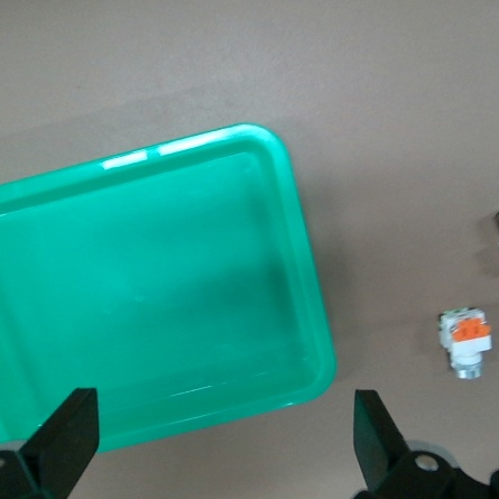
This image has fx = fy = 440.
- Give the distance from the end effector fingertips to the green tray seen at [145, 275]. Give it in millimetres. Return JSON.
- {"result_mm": 263}
